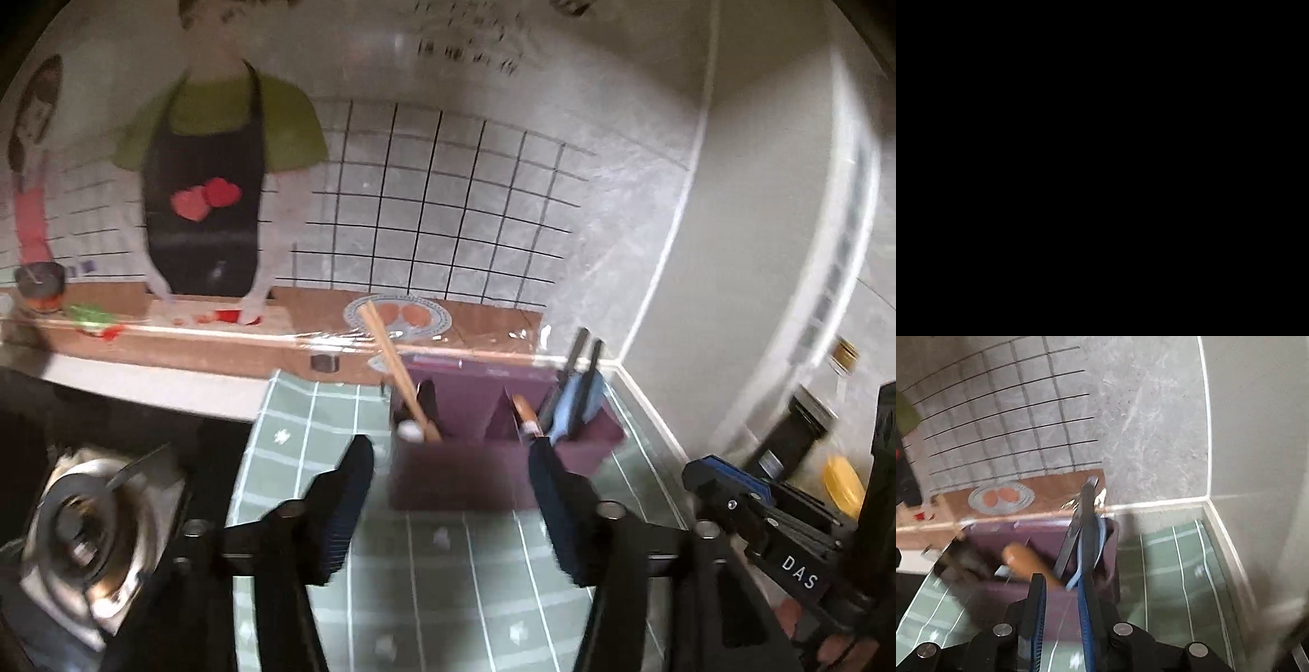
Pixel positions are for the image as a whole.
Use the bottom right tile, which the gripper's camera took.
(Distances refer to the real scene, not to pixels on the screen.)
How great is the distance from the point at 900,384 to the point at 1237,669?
0.553 m

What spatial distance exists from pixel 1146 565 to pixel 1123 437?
0.552 feet

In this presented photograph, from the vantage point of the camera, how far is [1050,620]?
21.0cm

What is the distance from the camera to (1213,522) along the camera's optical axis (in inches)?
11.98

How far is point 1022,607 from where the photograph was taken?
8.8cm

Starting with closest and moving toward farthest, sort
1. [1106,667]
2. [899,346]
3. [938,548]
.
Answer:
[1106,667] < [899,346] < [938,548]

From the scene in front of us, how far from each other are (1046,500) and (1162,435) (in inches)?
7.41

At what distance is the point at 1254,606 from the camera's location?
186mm

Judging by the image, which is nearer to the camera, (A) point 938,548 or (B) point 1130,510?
(B) point 1130,510

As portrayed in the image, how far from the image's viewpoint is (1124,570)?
1.059ft

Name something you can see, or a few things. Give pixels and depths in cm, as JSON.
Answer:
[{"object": "dark-handled utensils", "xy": [1083, 521], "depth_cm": 21.7}, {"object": "holder", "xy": [997, 534], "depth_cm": 25.9}]

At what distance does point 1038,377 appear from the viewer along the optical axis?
0.885 feet

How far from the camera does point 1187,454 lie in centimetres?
31.4

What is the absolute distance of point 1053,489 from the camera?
0.350m

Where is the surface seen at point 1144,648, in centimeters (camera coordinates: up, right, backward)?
(-4.4, 1.4, -6.7)

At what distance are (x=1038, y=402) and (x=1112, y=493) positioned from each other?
0.158 m

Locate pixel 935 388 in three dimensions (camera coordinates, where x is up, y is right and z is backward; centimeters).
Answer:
(17.0, -22.9, -26.9)

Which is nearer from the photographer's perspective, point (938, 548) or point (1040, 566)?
point (1040, 566)
